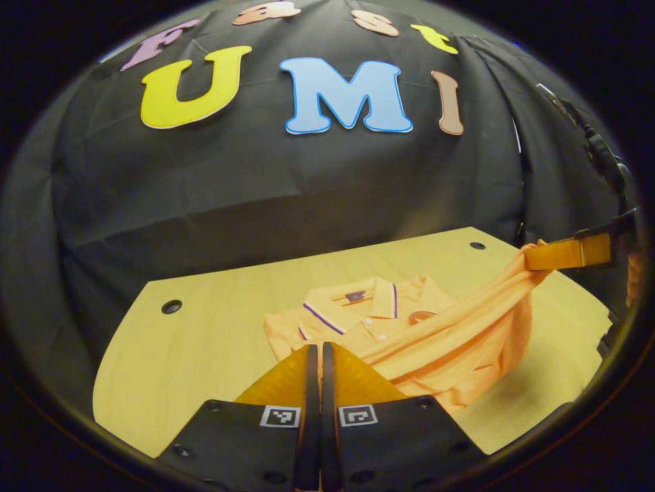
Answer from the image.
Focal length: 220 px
(1) Find the depth of the desk at [202, 342]. [cm]
Solution: 29.5 cm
(2) what depth is the spot at pixel [181, 352] at
[cm]
Solution: 26.5 cm
(3) Distance of the spot at pixel [224, 146] from the lens in cm?
Solution: 49.5 cm
(4) From this vantage point, how far off is the spot at pixel [144, 260] in cm?
Solution: 51.3 cm
(5) distance from camera to the spot at pixel [200, 346] in cm?
Solution: 28.6 cm
(6) Work out how far the spot at pixel [404, 257] is from the camera's viewpoint. [cm]
Solution: 54.4 cm
(7) Tell me how far into the scene the spot at pixel [253, 398] sits, measured from the camera. [cm]
Solution: 6.8 cm
(8) Give me the range from the camera to the spot at pixel [198, 352]. [cm]
Solution: 27.0 cm
